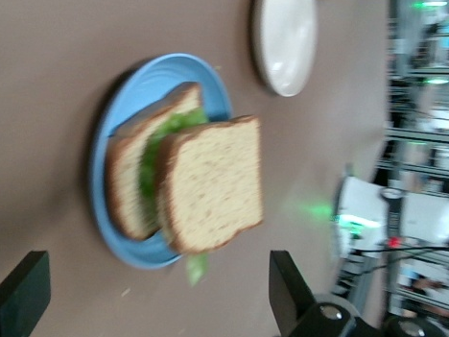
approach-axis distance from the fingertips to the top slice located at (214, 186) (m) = 0.169
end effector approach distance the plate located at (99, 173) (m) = 0.125
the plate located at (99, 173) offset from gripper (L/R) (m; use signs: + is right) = -0.056
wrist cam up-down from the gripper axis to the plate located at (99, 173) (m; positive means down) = -0.008
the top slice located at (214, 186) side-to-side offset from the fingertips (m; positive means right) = +0.037
